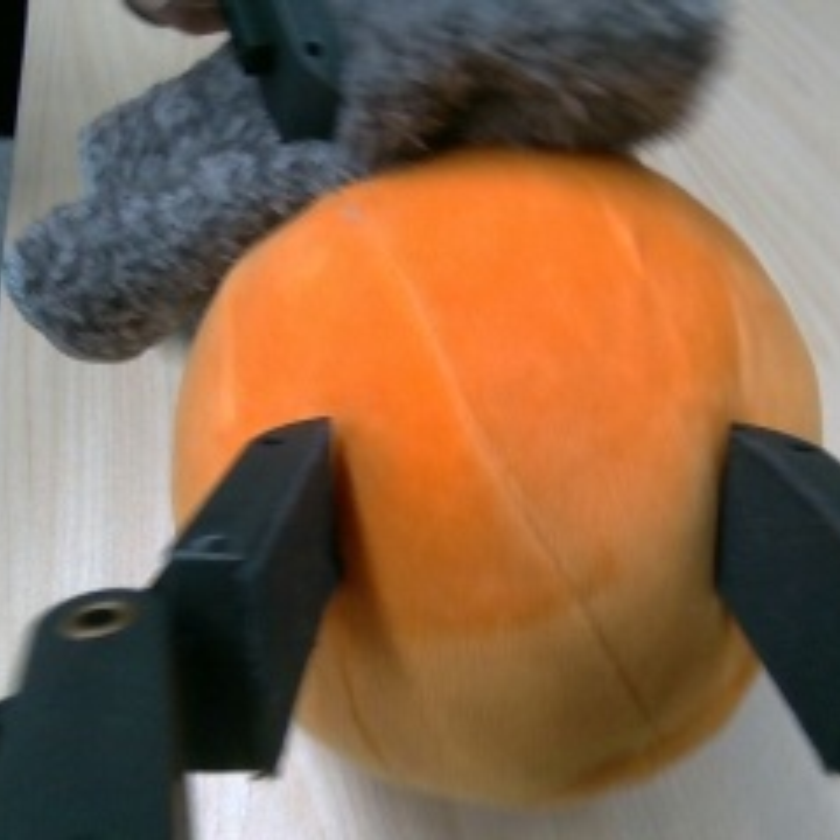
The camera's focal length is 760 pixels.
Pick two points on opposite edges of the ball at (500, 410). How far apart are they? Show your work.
True size ≈ 9.0 cm
Endpoints: (398, 781), (570, 157)
Size in pixels = sqrt((570 - 398)^2 + (781 - 157)^2) = 647 px
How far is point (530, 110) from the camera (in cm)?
12.3
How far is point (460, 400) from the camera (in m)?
0.091
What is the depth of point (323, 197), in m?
0.133
